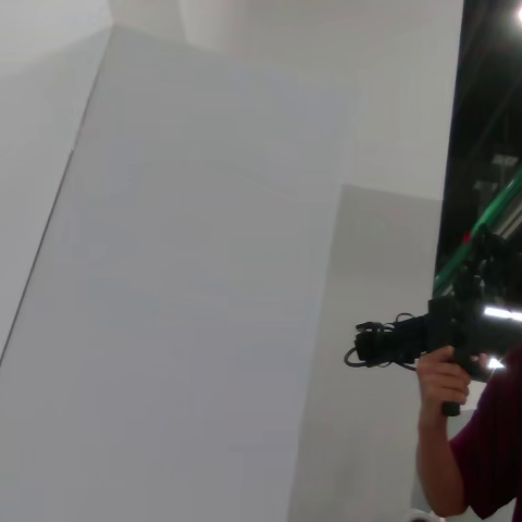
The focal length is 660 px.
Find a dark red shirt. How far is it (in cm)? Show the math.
Location: (514, 448)
Endpoints: (512, 352), (512, 499)
Size in pixels = 499 - 352 = 147 px
Real size: about 23.9 cm
Distance = focal length * real size / size in pixels = 660 * 23.9 / 147 = 107.3 cm
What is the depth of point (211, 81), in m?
1.005
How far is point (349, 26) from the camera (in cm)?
230.3
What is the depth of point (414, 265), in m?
2.106
